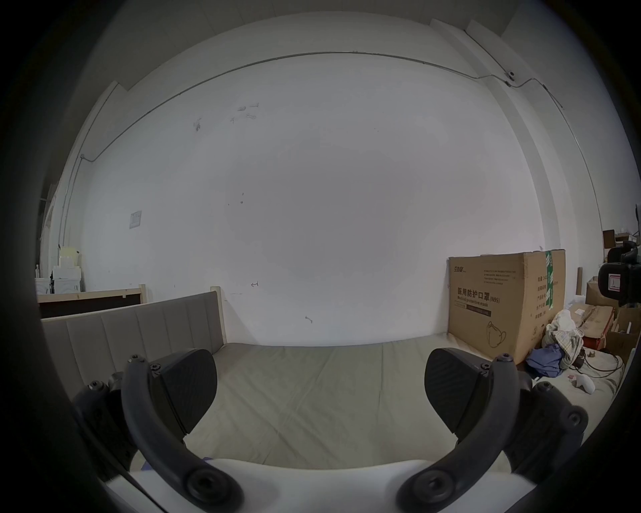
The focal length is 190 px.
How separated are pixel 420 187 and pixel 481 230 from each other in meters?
0.589

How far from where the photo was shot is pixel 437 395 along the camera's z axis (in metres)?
0.064

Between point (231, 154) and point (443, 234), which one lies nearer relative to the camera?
point (443, 234)

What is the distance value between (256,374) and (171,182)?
1.623 metres

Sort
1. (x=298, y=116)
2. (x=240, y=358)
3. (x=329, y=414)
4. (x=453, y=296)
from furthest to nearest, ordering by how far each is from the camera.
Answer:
(x=298, y=116) → (x=453, y=296) → (x=240, y=358) → (x=329, y=414)

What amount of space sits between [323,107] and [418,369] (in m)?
1.785

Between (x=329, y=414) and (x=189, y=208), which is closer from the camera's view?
(x=329, y=414)

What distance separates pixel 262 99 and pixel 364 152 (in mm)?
1030

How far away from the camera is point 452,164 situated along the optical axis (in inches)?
42.76

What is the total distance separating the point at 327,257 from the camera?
1.120 m

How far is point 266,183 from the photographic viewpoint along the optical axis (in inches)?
45.80

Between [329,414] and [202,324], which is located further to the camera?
[202,324]

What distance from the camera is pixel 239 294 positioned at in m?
1.140

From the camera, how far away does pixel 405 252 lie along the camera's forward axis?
109.4 cm

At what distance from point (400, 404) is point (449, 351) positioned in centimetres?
64.9

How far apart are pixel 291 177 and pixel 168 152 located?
1.375 m

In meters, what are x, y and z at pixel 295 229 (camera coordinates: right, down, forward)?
(-0.152, -0.170, 1.138)

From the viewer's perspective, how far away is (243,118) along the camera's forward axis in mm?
1207

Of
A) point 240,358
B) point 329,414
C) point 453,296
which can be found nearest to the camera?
point 329,414

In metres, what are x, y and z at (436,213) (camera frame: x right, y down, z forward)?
(0.767, -0.287, 1.087)

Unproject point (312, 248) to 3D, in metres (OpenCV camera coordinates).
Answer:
(-0.049, -0.051, 1.127)

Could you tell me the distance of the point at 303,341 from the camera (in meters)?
1.102

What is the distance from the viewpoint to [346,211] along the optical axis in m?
1.125
